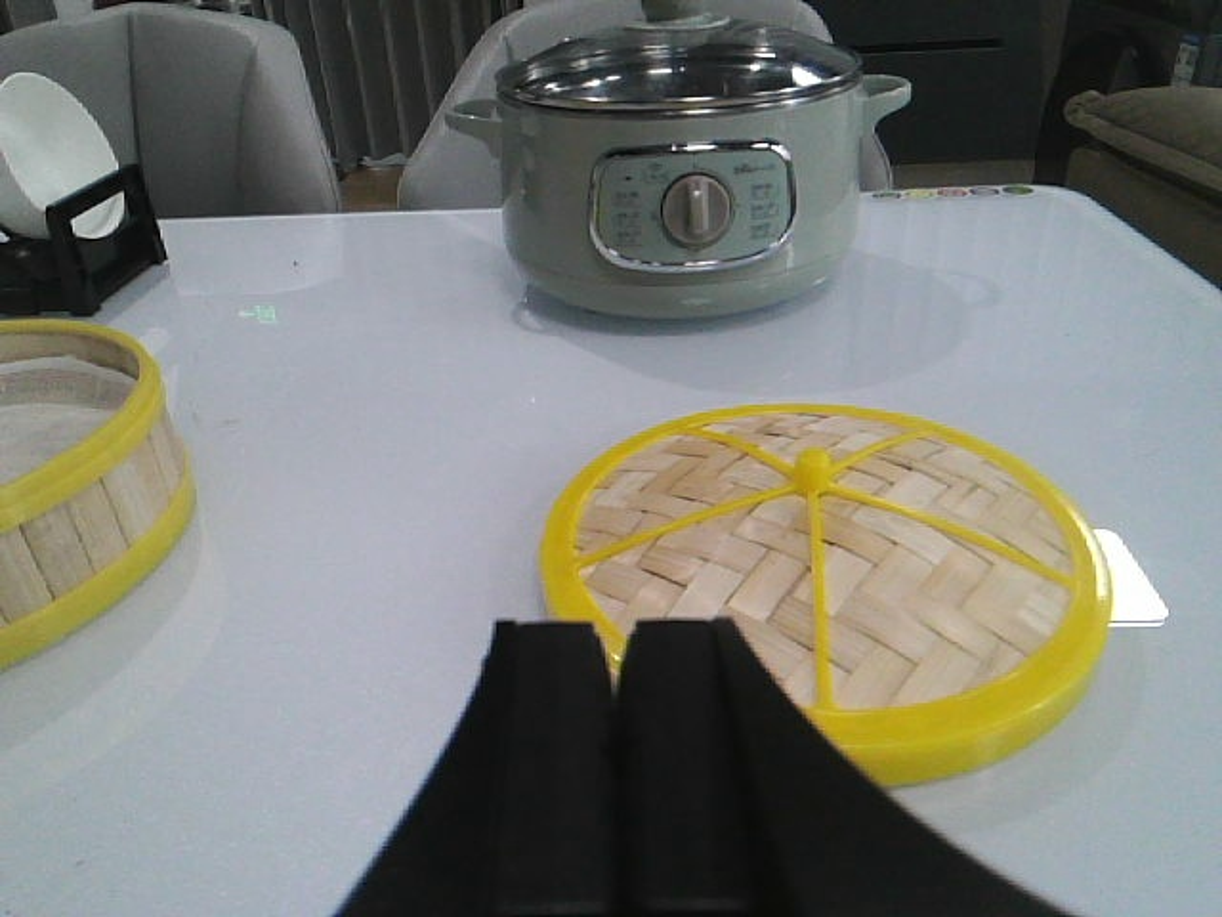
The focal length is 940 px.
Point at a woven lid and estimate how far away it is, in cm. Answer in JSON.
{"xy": [905, 574], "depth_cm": 33.7}
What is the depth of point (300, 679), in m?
0.35
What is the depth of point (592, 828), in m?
0.08
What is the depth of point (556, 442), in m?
0.49
